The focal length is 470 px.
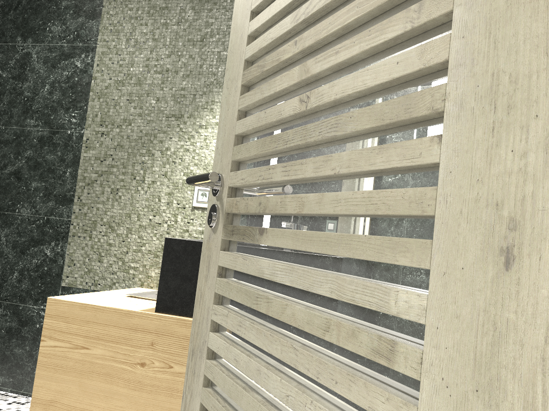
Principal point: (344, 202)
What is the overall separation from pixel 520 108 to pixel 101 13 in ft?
10.6

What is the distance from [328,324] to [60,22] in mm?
3246

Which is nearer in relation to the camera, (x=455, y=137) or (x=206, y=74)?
(x=455, y=137)

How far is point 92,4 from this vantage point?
3008mm

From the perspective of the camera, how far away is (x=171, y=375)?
6.32ft

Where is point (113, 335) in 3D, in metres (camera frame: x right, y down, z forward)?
(-0.99, 0.57, 2.00)

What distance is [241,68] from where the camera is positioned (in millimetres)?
1210

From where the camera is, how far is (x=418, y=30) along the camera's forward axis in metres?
0.66

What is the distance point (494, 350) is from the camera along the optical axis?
1.56ft

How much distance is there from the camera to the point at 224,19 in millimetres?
2789

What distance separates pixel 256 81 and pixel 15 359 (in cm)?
275

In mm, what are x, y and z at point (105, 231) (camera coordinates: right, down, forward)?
(-1432, 176, 2802)

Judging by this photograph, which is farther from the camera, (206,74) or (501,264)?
(206,74)

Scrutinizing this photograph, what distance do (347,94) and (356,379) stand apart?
44cm

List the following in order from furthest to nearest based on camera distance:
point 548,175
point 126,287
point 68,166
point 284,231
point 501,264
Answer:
point 68,166 > point 126,287 > point 284,231 > point 501,264 > point 548,175

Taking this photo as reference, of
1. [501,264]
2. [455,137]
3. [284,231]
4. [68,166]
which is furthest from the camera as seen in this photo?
[68,166]

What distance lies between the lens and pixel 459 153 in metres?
0.55

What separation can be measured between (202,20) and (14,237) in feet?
5.89

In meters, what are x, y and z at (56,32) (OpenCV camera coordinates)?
(-1.87, -1.10, 3.04)

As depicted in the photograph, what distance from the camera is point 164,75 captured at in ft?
9.30

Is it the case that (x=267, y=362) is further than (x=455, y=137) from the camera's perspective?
Yes

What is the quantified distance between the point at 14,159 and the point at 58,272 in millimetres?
816

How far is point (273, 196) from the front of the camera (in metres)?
0.95
